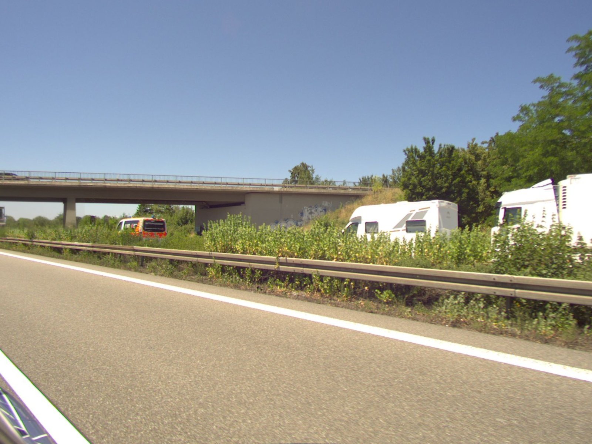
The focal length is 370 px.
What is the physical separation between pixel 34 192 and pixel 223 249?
136 ft

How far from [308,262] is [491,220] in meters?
8.97

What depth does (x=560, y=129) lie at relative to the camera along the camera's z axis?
23.5 metres

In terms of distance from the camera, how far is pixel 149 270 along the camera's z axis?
1220 centimetres

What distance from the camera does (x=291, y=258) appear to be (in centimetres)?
839

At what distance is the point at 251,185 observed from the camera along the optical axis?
4327cm

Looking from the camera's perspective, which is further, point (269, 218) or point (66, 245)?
point (269, 218)

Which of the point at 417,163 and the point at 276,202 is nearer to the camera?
the point at 417,163

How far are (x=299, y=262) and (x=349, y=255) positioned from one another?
43.1 inches

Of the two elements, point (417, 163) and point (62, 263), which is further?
point (417, 163)

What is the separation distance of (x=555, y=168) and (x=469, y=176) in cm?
1586

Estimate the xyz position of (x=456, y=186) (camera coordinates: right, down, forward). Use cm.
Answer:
(1519, -324, 3457)

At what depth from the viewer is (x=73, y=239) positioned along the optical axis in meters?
18.8

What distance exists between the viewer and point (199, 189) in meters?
41.4

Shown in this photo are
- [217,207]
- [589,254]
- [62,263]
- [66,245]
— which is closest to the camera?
[589,254]

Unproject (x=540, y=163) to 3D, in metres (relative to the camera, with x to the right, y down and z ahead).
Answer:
(16.19, -3.74, 24.14)

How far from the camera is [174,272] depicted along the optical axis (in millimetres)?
11694

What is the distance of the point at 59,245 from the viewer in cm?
1899

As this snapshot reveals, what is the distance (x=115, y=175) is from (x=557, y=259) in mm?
42749

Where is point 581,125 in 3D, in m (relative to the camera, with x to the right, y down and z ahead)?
(18.02, -5.92, 22.92)

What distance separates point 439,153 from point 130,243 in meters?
30.4

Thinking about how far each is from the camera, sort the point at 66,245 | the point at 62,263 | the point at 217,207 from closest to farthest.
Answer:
the point at 62,263 → the point at 66,245 → the point at 217,207

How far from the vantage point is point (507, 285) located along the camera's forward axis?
17.3 ft
